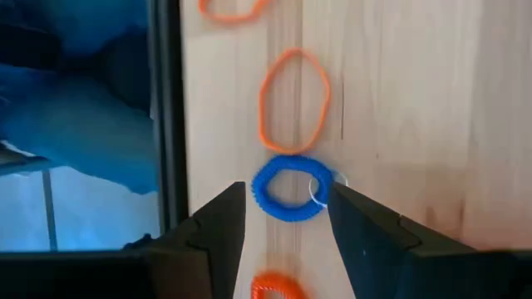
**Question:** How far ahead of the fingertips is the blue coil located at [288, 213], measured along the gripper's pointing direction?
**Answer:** About 6.0 cm.

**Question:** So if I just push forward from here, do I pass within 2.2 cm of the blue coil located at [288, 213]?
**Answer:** No.

